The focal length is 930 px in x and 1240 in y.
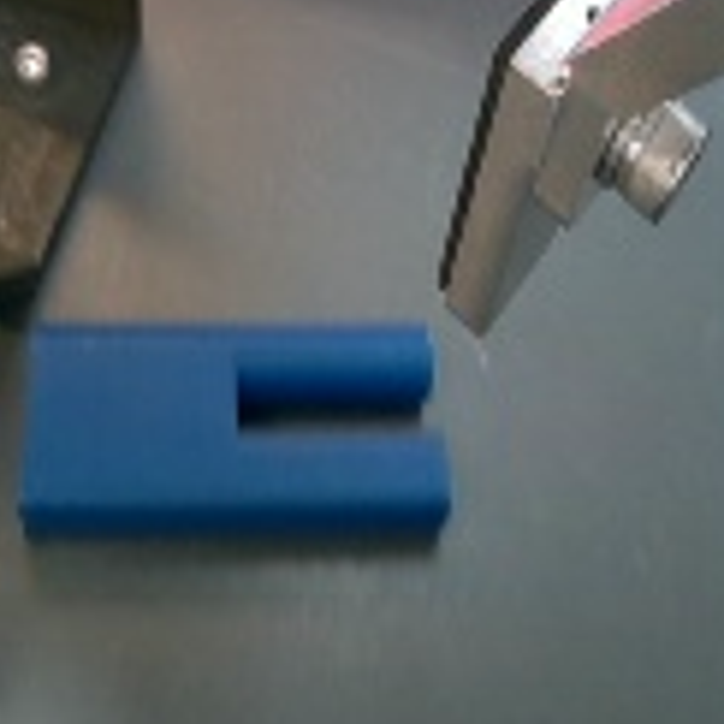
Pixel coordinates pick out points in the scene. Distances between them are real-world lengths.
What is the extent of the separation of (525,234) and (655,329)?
15.3 cm

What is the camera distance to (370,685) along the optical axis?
21.9 cm

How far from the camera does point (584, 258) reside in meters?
0.275

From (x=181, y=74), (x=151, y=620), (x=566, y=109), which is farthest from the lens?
(x=181, y=74)

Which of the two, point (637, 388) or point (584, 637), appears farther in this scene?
point (637, 388)

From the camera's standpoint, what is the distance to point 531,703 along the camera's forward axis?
0.225 metres

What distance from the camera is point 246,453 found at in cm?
21.8

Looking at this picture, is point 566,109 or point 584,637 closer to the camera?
point 566,109

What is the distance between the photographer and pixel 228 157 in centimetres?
26.8

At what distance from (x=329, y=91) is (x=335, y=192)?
0.029 metres

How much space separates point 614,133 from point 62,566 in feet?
0.505

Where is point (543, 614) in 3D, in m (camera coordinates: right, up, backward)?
(0.041, -0.044, -0.233)

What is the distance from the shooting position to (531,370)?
0.847 feet

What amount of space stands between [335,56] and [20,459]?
137 mm

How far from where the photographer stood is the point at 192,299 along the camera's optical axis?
24.8cm

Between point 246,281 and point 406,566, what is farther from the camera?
point 246,281

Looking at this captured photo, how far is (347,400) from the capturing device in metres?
0.237

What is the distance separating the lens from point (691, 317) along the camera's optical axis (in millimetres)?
274

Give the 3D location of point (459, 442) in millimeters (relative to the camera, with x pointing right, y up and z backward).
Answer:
(24, -15, -246)

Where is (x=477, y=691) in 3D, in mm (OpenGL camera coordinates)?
(25, -55, -223)

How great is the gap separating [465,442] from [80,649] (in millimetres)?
103

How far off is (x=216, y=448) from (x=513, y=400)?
82 mm

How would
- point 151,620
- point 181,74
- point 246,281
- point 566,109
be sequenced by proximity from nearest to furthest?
point 566,109 → point 151,620 → point 246,281 → point 181,74
